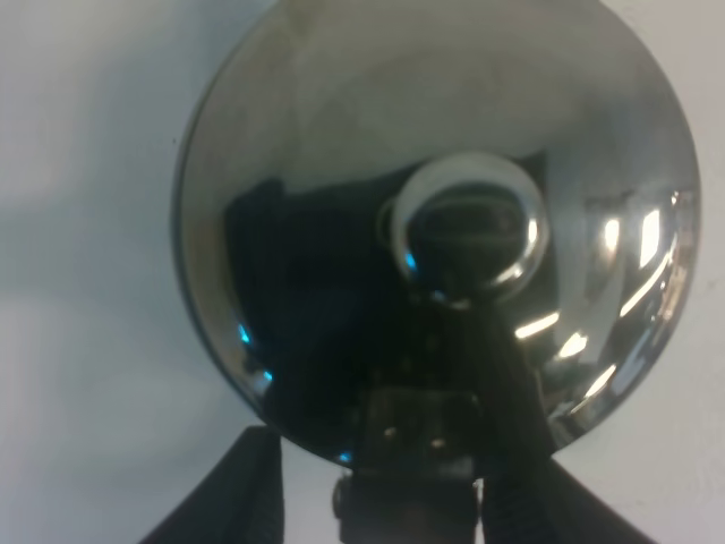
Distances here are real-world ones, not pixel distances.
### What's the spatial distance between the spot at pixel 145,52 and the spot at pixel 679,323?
About 161 millimeters.

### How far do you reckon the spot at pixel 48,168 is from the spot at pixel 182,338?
About 59 millimeters.

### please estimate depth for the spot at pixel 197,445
About 195 millimeters.

